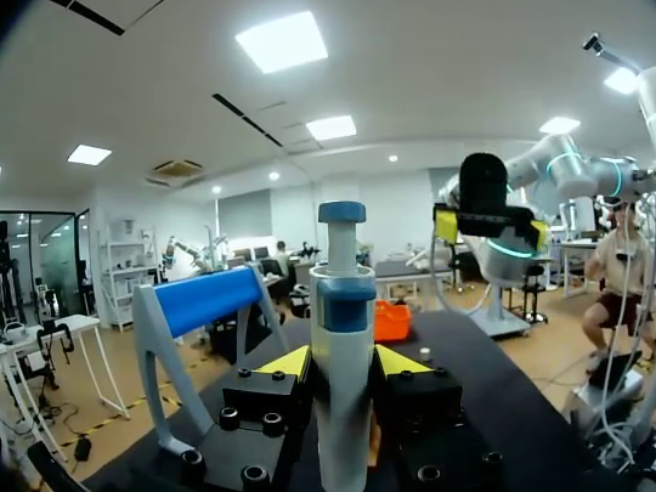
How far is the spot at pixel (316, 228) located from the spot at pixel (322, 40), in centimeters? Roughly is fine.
~444 cm

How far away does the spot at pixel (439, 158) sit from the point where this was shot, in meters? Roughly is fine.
~4.61 m

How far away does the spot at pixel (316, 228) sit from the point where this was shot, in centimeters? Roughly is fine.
~579 cm

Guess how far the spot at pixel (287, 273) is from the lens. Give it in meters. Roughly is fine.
~4.91 m

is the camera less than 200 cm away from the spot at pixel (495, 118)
No

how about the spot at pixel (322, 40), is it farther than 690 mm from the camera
Yes

